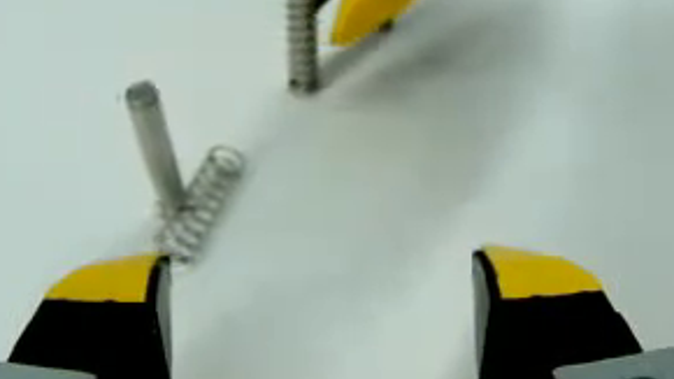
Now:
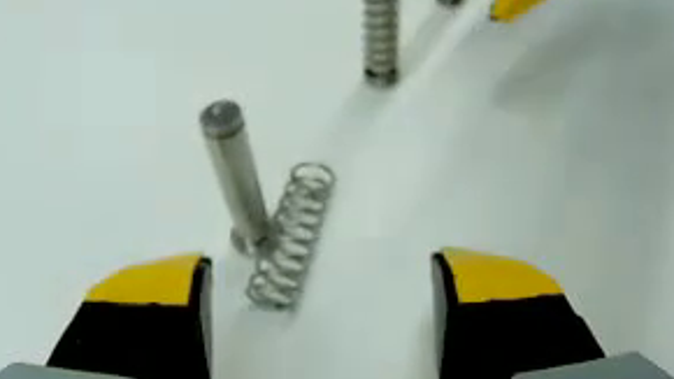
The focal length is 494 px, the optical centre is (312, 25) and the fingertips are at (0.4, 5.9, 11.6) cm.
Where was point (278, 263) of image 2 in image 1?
[187, 225]
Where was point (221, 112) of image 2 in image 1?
[141, 89]
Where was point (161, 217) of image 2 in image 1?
[112, 206]
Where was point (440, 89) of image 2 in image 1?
[356, 98]
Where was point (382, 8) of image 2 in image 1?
[302, 24]
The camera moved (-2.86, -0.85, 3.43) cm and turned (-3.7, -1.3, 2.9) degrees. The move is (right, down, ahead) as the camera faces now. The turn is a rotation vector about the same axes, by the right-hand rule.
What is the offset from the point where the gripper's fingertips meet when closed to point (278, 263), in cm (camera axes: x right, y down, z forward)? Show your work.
Match in image 1: (187, 225)
Lens distortion: large, but it mostly cancels out here
With the camera's turn undone = (187, 225) rotated by (3.7, 1.3, -2.9) degrees = (211, 193)
Shift in y = 193 - 263 = -70 px
Pixels from centre = 193 - 25 = 168 px
Depth = (focal length * move down - pixels from centre * move ahead) / shift = (494 * (-0.85) - 168 * 3.43) / (-70) = (-419.9 - 576.24) / (-70) = -996.14 / (-70) = 14.2 cm
Right of the camera ≈ -1.1 cm
Down from the camera ≈ 7.5 cm
Offset = (right, down, depth) - fingertips = (-1.1, 7.5, 14.2) - (0.4, 5.9, 11.6) = (-1.5, 1.6, 2.6) cm
Would closing now pinch that exact spot? no
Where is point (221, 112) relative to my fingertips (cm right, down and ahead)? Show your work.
Match in image 1: (141, 89)
Lens distortion: too large to triangulate
Depth ≈ 12.1 cm
Right of the camera = (x - centre x) * depth / focal length = (221 - 312) * 12.1 / 494 = -2.2 cm
Down from the camera = (y - centre y) * depth / focal length = (112 - 25) * 12.1 / 494 = 2.1 cm
Offset = (right, down, depth) - fingertips = (-2.2, 2.1, 12.1) - (0.4, 5.9, 11.6) = (-2.6, -3.8, 0.5) cm
Would closing now pinch that exact spot? no
